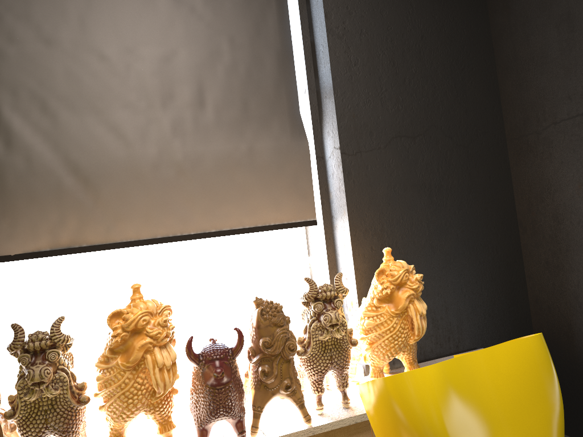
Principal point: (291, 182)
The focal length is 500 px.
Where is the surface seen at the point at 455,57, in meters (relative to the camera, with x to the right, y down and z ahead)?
(0.96, -0.73, 2.95)

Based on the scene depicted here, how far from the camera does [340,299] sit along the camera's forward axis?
208cm

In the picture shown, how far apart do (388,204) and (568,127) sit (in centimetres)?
101

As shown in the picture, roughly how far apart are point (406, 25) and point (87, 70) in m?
1.73

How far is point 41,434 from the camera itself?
67.5 inches

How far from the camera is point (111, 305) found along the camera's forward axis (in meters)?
2.64

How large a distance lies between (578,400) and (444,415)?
69.7 inches

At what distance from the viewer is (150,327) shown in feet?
5.79

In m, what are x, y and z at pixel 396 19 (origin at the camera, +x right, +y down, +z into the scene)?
(0.59, -0.92, 2.84)

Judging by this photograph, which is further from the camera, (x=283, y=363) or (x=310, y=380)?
(x=310, y=380)

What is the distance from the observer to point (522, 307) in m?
2.93

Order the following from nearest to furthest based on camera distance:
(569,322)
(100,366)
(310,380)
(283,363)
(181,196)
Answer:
(100,366), (283,363), (310,380), (181,196), (569,322)

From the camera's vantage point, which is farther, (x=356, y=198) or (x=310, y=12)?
(x=310, y=12)

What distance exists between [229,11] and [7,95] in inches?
46.4

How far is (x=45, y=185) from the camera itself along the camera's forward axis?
232cm

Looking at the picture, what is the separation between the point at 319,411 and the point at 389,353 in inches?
14.9

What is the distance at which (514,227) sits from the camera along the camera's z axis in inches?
117

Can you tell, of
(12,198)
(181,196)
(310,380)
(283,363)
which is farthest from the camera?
(181,196)

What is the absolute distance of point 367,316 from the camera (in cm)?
215

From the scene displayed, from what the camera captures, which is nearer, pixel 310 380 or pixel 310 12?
pixel 310 380

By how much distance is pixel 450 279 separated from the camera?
2.78 m

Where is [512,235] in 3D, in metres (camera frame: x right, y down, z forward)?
(1.30, 0.32, 2.96)

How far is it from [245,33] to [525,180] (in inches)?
70.9
